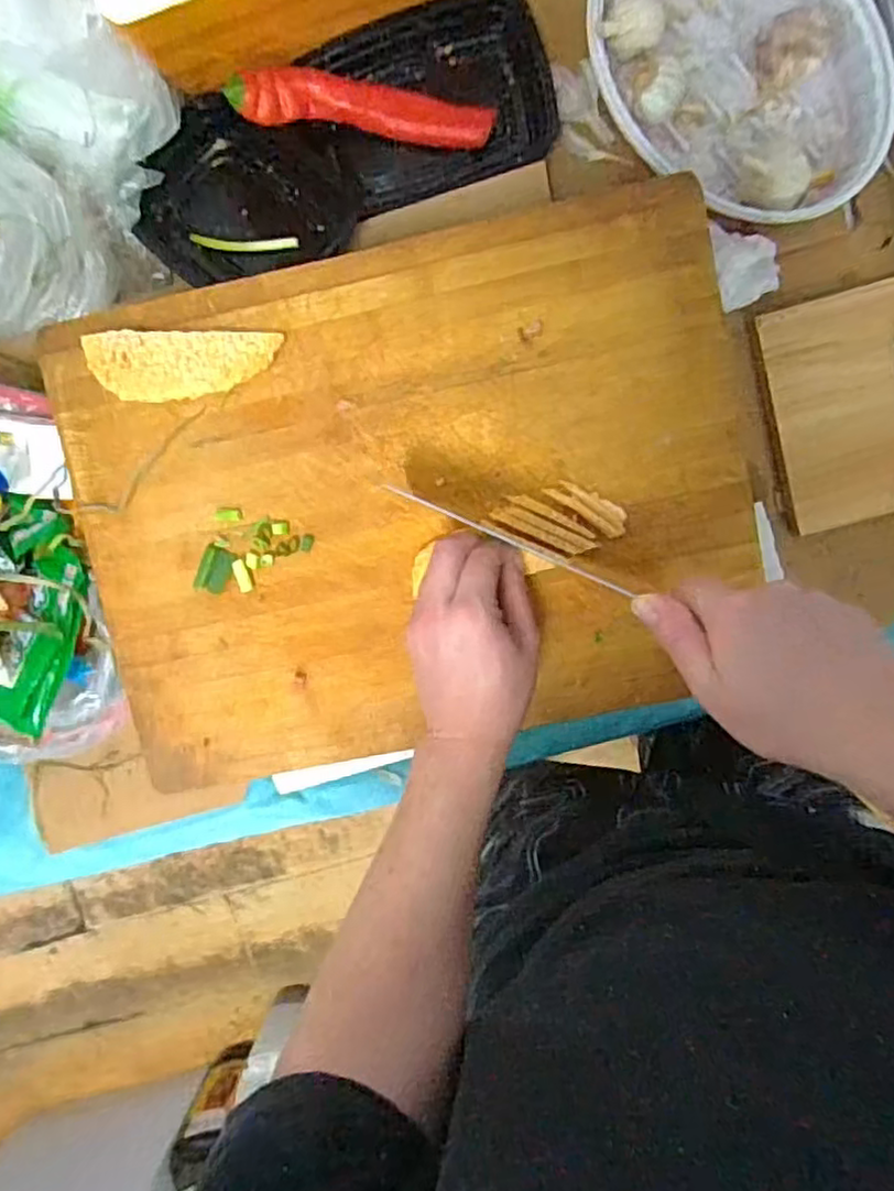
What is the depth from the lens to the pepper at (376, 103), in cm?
57.3
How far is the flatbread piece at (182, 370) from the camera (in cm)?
48.4
